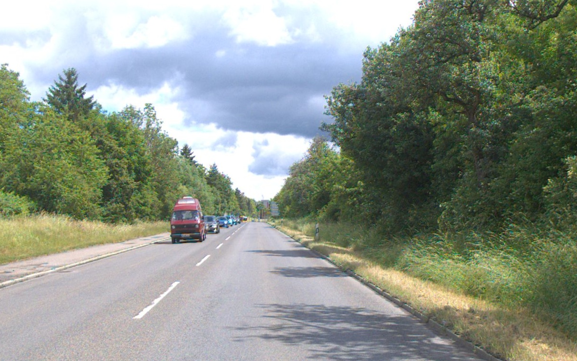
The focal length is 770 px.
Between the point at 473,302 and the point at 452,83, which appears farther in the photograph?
the point at 452,83

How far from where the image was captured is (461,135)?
25423mm

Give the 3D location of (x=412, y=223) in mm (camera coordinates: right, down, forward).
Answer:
(5253, 1728, 32498)

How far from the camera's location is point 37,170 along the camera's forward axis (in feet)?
168

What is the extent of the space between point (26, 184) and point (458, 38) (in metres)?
37.4

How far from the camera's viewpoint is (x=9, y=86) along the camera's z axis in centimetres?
6705

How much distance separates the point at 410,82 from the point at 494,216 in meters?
4.38

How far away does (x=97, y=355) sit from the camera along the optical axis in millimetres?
8120

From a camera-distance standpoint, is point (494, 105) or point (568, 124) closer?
point (568, 124)

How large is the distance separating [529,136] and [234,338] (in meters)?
11.6

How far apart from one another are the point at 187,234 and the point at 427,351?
36453mm

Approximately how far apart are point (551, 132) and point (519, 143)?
53.8 inches

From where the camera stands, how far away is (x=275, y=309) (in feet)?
41.2

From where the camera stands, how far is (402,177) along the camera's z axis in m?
29.3

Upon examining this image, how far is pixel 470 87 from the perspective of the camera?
68.5ft

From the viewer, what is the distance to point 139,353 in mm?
8345

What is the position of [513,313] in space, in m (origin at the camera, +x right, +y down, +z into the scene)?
(3.29, 1.85, 11.20)

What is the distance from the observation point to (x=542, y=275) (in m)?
13.5

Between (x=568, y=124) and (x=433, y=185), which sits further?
(x=433, y=185)

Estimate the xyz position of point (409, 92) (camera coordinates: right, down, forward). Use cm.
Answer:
(348, -241, 2212)

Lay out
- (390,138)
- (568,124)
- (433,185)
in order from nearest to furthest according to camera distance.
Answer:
(568,124), (433,185), (390,138)

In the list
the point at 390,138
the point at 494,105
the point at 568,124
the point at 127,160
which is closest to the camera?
the point at 568,124

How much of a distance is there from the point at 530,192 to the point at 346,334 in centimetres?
1180
